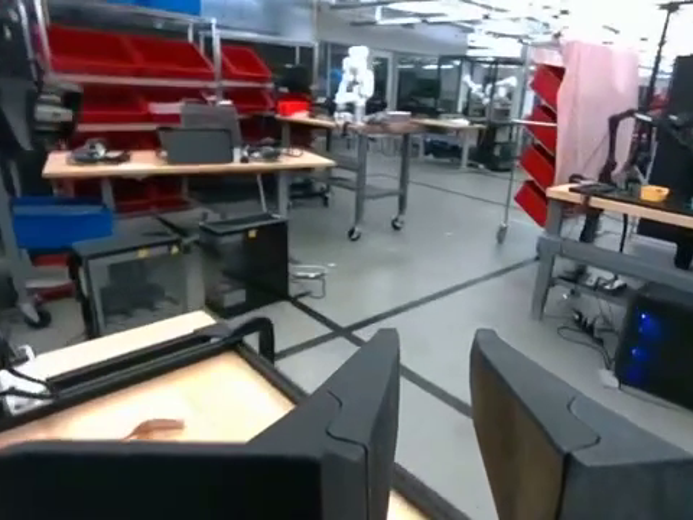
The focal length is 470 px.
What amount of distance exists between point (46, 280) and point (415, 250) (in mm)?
2671

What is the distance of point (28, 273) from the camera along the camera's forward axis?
261.0 cm

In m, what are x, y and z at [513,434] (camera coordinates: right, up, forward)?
(0.027, -0.028, 0.073)

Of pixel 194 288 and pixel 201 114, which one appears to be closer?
pixel 194 288

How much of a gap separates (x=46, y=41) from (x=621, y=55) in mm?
3667

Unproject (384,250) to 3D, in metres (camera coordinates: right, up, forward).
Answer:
(0.341, 0.081, 4.073)

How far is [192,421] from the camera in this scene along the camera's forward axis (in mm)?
713

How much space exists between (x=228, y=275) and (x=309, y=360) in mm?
744

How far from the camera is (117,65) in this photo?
344.9 centimetres

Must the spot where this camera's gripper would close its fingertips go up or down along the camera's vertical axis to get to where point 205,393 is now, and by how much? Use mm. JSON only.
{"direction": "down", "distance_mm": 198}

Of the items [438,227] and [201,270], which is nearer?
[201,270]

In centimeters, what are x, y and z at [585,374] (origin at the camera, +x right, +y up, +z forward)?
(126.9, -61.1, 236.7)

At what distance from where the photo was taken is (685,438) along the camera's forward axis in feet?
6.226

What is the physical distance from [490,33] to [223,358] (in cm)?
598.8

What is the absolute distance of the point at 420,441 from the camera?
6.169 ft

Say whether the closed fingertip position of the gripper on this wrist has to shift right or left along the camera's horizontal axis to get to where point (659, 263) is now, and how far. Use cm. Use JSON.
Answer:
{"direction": "right", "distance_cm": 165.8}

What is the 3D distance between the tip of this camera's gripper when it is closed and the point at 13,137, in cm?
43.7

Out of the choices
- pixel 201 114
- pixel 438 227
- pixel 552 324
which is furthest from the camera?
pixel 438 227

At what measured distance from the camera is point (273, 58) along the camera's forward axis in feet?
16.661

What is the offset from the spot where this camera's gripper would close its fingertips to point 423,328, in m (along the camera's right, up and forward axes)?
(0.452, -0.397, 2.693)

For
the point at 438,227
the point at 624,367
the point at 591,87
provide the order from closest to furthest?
1. the point at 624,367
2. the point at 591,87
3. the point at 438,227

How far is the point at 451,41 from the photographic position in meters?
5.766

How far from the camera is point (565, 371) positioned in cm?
239.4

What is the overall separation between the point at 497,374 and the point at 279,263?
3.001m

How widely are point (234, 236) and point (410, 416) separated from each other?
4.653ft

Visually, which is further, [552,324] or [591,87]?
[552,324]

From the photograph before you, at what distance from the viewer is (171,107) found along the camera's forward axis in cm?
362.4
